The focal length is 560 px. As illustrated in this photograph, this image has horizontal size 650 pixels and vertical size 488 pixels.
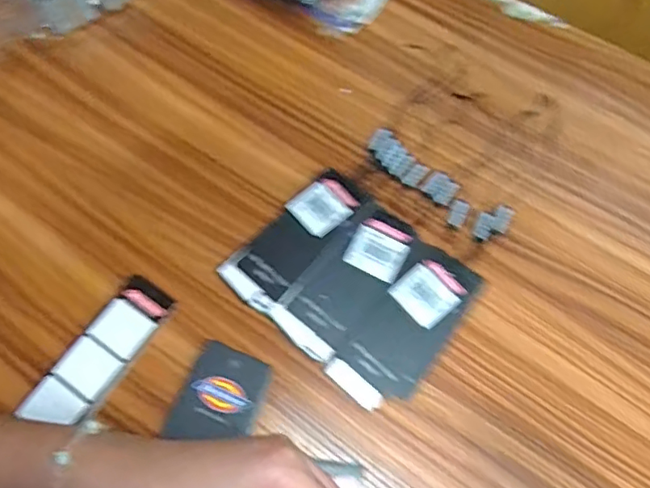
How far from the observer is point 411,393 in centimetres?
38.5

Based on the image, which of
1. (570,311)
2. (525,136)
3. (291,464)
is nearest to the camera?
(291,464)

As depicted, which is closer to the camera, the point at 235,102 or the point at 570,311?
the point at 570,311

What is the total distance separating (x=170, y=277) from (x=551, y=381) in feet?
0.935

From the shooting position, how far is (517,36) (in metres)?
0.527

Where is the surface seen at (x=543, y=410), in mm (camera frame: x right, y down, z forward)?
(149, 114, 391)

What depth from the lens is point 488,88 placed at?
503mm

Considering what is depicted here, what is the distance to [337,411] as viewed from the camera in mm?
378

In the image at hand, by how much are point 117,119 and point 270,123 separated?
13.1cm

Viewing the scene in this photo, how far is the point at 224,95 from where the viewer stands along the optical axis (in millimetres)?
486

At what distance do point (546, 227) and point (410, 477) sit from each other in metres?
0.219

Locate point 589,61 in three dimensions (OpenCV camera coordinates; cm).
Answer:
(23.7, -16.4, 51.5)

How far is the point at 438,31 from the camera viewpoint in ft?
1.717

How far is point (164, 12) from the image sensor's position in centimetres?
50.8

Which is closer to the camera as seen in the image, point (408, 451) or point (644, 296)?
point (408, 451)

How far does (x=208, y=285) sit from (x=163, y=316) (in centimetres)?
4.2

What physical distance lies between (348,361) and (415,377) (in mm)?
47

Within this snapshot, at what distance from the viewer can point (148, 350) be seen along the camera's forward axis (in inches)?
15.14

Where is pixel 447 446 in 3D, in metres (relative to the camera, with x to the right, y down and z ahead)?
(0.082, 0.135, 0.377)

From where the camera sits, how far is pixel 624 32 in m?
0.546

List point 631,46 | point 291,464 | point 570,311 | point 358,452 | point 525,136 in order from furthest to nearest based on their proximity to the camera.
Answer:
point 631,46 → point 525,136 → point 570,311 → point 358,452 → point 291,464

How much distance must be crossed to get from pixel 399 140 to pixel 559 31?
0.206 metres

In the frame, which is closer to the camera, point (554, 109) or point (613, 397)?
point (613, 397)
